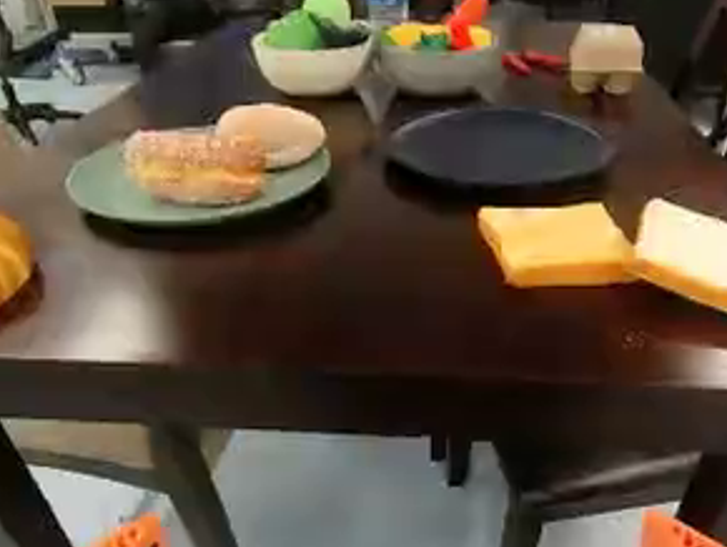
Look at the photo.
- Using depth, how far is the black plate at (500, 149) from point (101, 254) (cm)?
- My estimate is 43.1 cm.
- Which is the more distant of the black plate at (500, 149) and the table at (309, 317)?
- The black plate is further.
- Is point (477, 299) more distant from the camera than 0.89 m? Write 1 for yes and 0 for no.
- 0
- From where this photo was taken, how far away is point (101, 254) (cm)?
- Point (101, 254) sits about 52.3 cm away.
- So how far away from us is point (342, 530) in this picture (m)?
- The depth is 1.054 m.
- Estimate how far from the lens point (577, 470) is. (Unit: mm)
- 672 mm.
